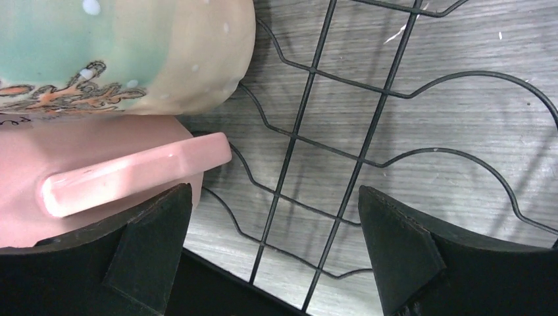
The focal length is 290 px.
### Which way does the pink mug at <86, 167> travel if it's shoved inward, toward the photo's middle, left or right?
Right.

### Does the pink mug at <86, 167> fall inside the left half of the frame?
Yes.

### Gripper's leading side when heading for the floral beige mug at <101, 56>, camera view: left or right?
Left.

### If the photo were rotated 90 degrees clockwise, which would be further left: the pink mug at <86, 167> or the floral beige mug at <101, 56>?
The pink mug.

